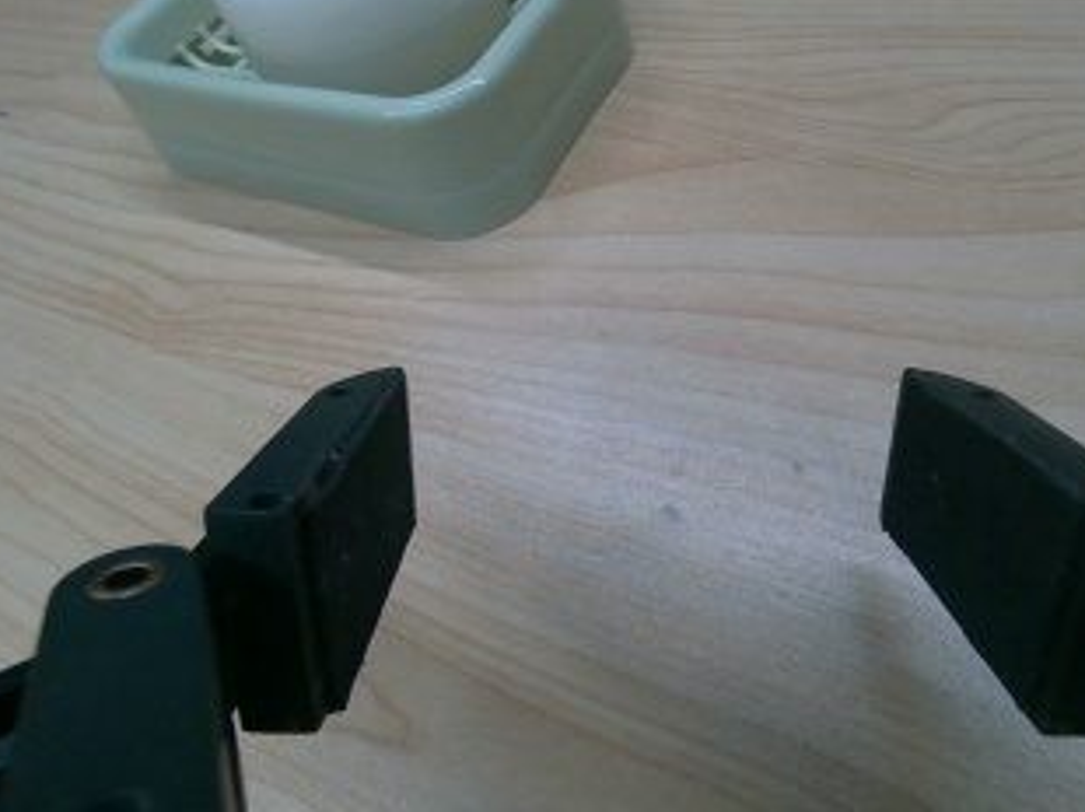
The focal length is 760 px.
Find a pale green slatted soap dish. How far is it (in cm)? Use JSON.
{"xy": [432, 162], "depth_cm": 15.8}
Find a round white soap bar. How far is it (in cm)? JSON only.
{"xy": [355, 33], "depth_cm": 15.7}
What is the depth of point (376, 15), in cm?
15.5
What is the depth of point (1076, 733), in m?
0.072
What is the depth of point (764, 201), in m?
0.164
